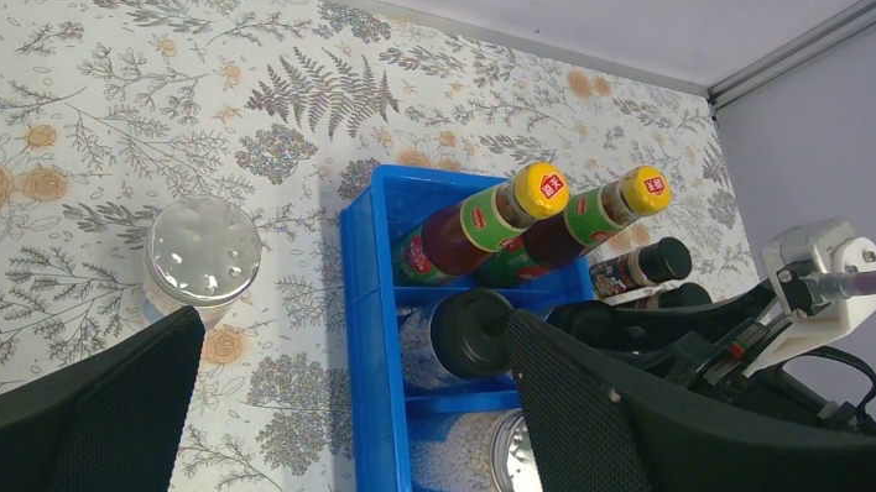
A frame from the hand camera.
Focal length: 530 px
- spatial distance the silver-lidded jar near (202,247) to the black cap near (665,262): 406 mm
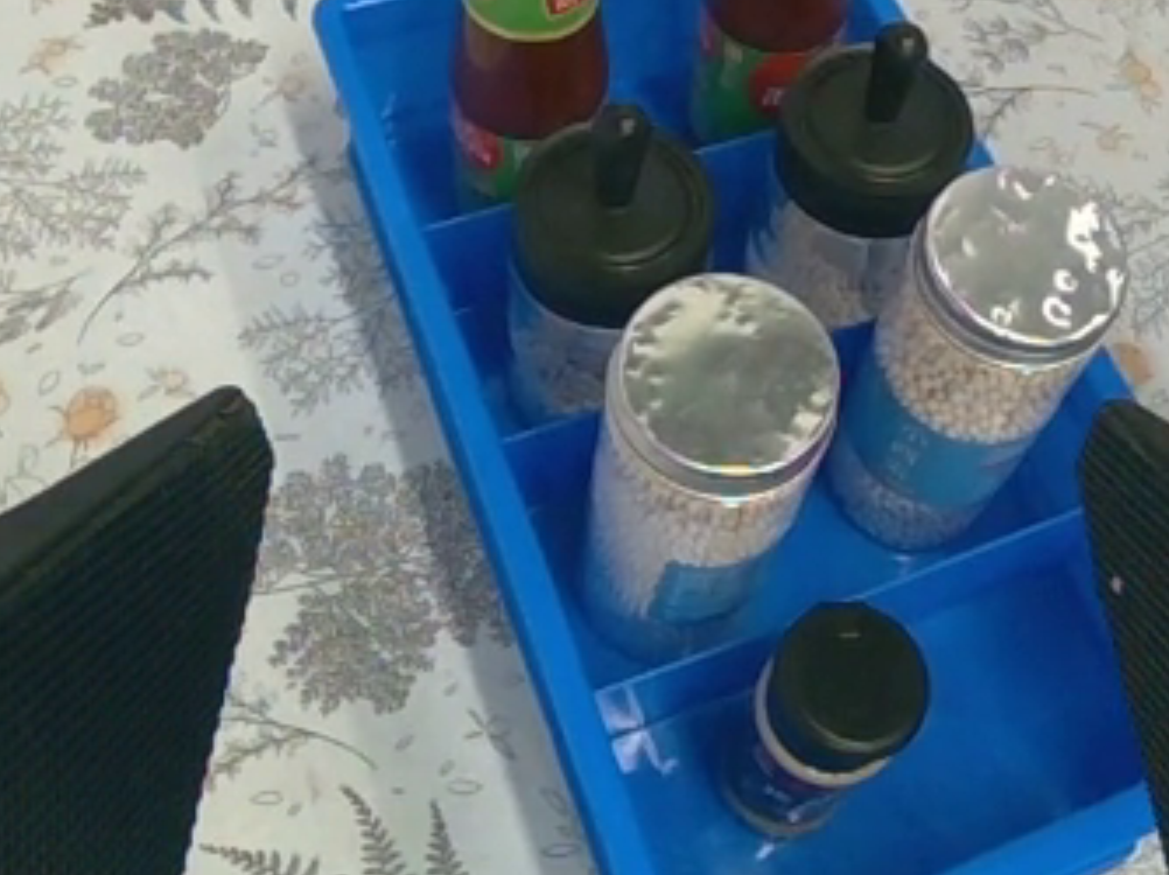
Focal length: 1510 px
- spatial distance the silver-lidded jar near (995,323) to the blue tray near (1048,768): 176 mm
